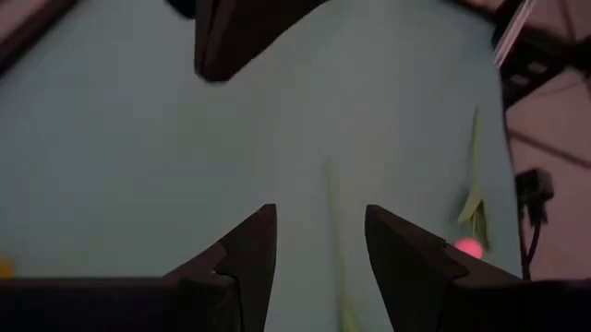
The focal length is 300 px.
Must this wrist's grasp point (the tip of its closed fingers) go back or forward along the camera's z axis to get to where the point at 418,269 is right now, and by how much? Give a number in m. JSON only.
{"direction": "back", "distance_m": 0.040}

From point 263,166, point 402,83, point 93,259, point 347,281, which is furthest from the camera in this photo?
point 402,83

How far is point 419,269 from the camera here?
69 millimetres

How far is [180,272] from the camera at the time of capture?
2.39 inches

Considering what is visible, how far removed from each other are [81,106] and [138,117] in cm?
6.7

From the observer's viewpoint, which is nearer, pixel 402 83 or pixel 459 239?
pixel 459 239

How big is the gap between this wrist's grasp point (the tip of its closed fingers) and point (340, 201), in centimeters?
29.4

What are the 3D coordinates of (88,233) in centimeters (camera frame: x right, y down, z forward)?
(-21.7, 6.8, 30.7)

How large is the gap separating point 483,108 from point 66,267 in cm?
66.6

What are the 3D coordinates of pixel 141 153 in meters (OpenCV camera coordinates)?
(-0.188, -0.018, 0.359)

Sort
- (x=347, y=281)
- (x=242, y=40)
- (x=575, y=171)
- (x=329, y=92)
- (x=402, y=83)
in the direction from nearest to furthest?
(x=242, y=40) < (x=347, y=281) < (x=329, y=92) < (x=402, y=83) < (x=575, y=171)

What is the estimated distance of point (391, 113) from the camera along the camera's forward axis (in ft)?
1.611

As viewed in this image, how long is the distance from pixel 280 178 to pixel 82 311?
0.355 m

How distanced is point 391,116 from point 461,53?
272 millimetres

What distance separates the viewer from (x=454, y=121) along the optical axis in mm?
521

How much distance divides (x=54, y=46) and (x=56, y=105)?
9.6cm

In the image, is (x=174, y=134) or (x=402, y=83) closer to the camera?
(x=174, y=134)

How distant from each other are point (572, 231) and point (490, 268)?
2.215 m

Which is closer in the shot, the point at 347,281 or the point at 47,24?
the point at 347,281

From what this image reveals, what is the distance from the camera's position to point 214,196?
358mm

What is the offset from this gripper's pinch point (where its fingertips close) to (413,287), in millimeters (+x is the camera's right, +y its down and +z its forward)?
(18, 10, -37)

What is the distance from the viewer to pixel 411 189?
17.17 inches

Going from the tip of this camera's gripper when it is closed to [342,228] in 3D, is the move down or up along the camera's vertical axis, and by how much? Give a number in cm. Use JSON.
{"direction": "down", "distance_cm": 5.7}

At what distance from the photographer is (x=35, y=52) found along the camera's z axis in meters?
0.379

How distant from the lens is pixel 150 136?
370 mm

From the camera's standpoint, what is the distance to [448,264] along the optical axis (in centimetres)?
6.4

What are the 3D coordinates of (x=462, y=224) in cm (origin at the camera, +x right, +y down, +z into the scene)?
(24.0, 8.1, 43.2)
